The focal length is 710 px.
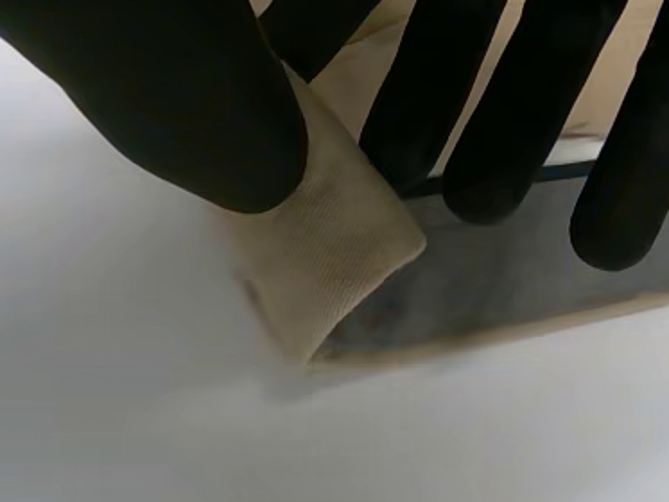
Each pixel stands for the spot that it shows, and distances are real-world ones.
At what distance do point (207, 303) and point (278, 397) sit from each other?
1.14 inches

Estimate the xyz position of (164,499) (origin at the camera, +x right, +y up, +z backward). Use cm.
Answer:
(-4.0, -5.8, -16.9)

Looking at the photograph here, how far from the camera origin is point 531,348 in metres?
0.20

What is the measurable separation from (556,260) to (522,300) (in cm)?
1.8

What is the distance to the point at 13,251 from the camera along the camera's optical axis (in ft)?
0.56

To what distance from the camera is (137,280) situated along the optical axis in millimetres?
174

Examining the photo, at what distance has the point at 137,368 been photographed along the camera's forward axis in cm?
17.1

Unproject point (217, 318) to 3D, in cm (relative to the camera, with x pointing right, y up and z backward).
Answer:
(-2.8, -1.6, -17.6)

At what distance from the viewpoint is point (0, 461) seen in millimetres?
165

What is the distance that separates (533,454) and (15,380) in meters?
0.13

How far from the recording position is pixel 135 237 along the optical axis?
17.5cm

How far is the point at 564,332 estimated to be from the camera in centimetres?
19.9

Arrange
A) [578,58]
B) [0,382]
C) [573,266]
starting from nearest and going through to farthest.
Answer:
[578,58]
[0,382]
[573,266]

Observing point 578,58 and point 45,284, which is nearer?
point 578,58

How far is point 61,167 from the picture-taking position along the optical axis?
0.17m

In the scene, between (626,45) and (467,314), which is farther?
(626,45)

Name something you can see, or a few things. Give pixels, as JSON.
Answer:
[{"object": "shorts", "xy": [334, 259]}]

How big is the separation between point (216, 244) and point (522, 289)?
85 mm
